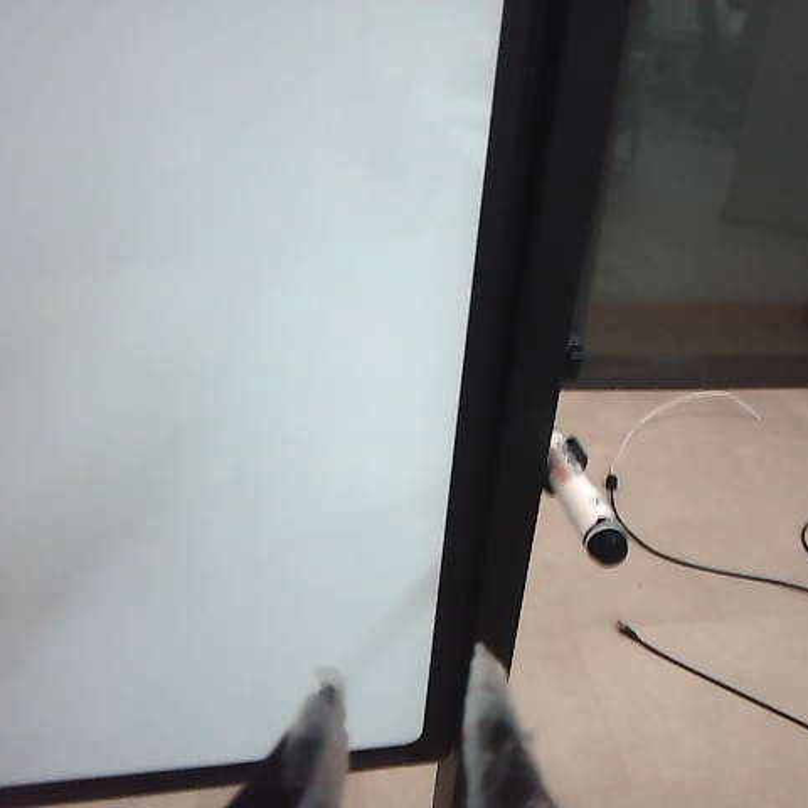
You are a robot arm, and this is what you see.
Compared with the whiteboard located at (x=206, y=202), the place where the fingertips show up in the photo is lower.
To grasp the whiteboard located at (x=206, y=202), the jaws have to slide left.
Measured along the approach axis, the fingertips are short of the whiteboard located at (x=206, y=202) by 179 millimeters.
